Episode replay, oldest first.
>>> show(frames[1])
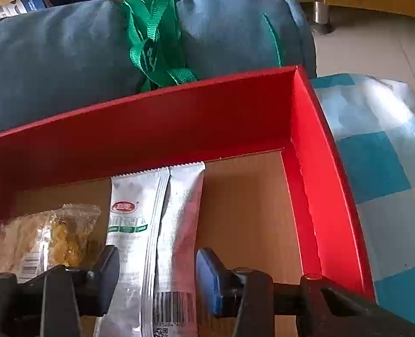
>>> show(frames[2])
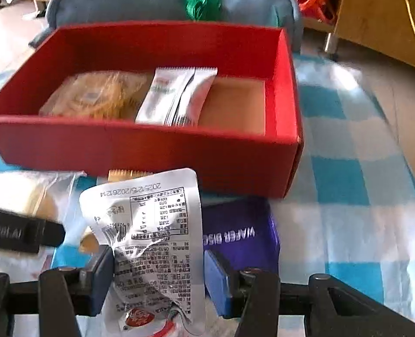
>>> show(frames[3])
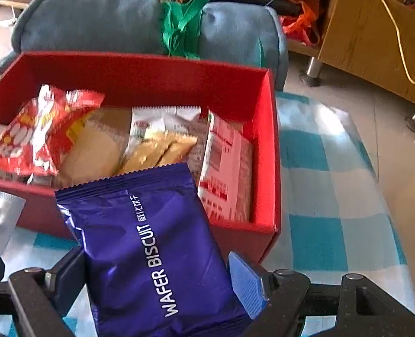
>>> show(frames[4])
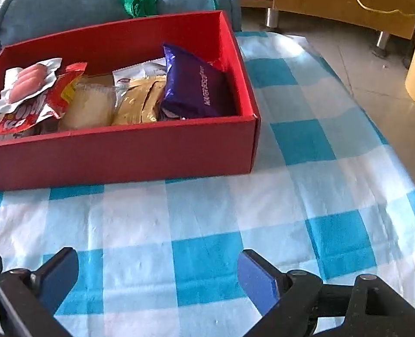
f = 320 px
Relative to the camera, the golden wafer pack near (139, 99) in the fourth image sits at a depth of 12in.
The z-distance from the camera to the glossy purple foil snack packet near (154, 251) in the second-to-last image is 5in.
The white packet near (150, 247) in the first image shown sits 7in from the camera.
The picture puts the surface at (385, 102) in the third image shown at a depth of 37in.
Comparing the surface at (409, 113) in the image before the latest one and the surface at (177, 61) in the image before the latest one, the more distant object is the surface at (409, 113) in the image before the latest one.
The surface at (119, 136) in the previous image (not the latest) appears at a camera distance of 11in.
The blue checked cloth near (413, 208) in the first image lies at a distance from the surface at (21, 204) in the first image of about 13in.
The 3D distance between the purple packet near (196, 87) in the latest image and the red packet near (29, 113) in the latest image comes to 6in.
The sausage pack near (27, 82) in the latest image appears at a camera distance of 10in.
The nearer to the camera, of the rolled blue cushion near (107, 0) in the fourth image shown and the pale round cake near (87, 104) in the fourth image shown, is the pale round cake.
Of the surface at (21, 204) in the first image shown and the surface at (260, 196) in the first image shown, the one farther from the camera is the surface at (21, 204) in the first image shown.
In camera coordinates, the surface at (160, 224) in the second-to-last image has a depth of 6in.
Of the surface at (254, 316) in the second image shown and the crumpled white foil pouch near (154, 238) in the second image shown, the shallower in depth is the surface at (254, 316) in the second image shown.
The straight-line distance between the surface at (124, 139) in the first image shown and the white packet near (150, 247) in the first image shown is 3in.
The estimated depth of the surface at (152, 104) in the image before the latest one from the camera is 14in.
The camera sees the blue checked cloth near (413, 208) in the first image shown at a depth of 8in.
